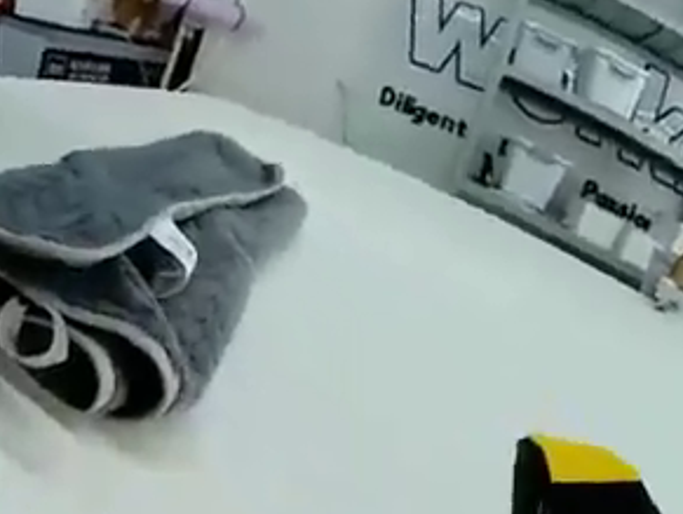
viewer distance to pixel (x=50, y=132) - 17.7 inches
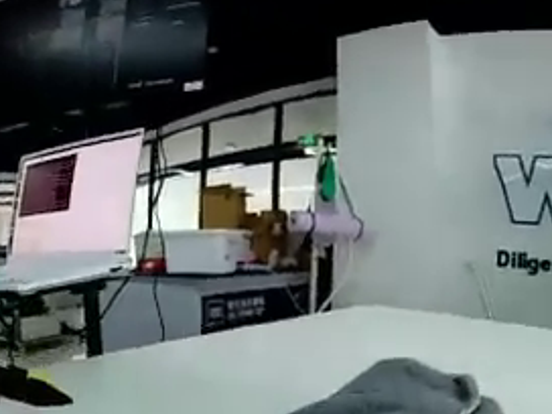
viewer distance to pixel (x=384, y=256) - 105.3 inches
